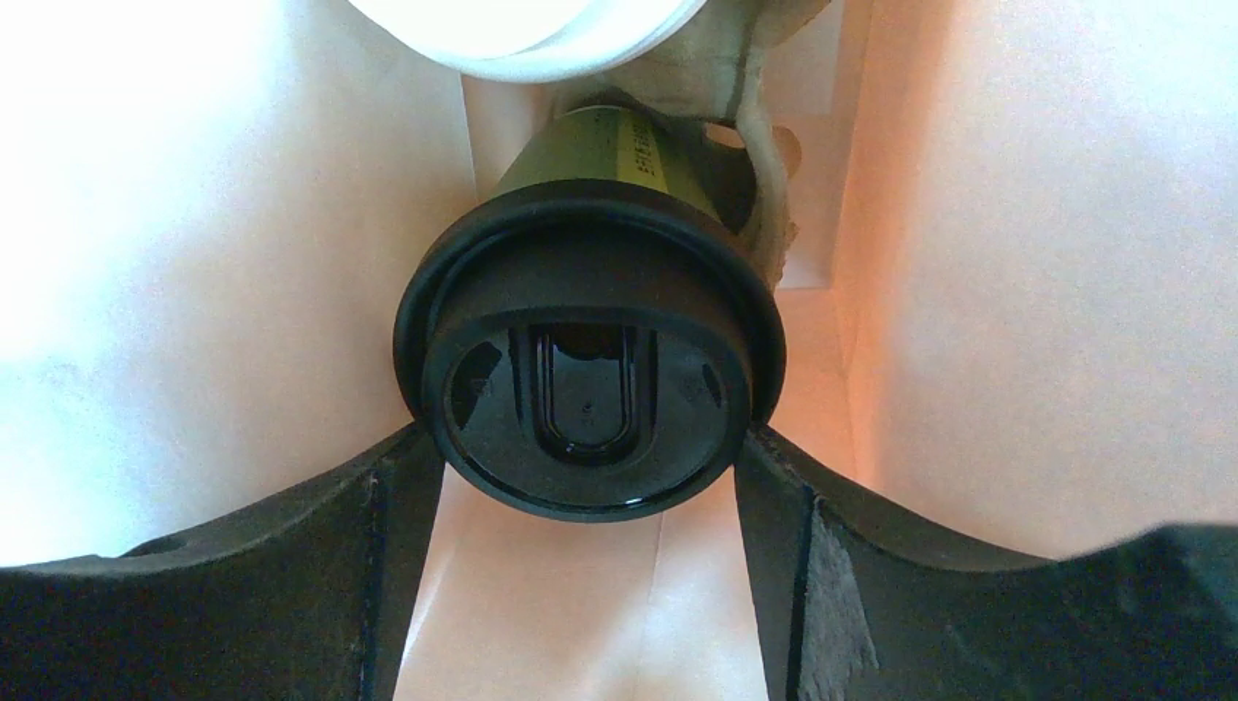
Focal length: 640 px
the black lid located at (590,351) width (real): 78mm
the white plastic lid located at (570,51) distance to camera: 127mm
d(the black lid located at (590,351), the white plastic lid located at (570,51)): 61mm
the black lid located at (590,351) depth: 134mm
